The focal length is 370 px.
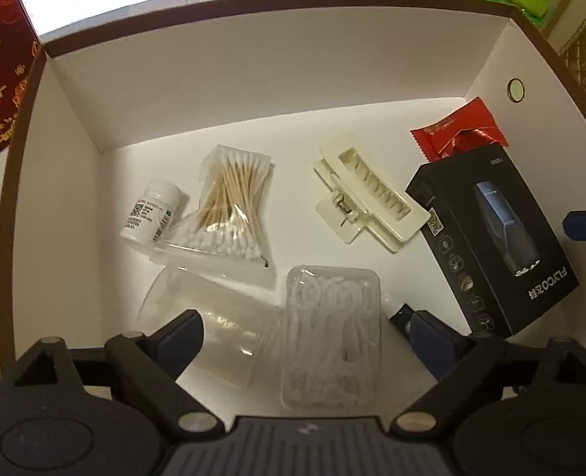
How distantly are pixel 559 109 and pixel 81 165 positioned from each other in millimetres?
344

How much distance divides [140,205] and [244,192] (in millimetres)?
69

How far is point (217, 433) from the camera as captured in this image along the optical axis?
60 mm

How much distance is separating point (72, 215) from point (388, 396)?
0.226 m

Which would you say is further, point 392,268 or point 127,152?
point 127,152

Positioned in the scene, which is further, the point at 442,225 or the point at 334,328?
the point at 442,225

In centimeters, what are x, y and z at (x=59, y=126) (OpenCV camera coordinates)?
(-14.7, -6.8, 19.3)

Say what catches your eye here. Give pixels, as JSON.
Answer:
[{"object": "clear plastic cup", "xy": [210, 328]}]

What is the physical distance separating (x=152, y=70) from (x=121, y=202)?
98 mm

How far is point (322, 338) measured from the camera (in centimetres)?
20.9

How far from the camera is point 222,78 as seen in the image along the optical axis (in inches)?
9.35

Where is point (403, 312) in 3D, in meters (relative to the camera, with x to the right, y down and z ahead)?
(0.070, 0.048, 0.228)

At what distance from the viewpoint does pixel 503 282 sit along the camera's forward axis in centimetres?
20.4

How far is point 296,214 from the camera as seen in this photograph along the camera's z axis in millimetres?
262

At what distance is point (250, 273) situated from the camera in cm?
23.7

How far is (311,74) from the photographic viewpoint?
255 mm

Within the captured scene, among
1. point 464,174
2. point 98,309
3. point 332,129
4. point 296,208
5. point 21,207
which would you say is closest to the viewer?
point 21,207

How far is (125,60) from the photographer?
198 mm
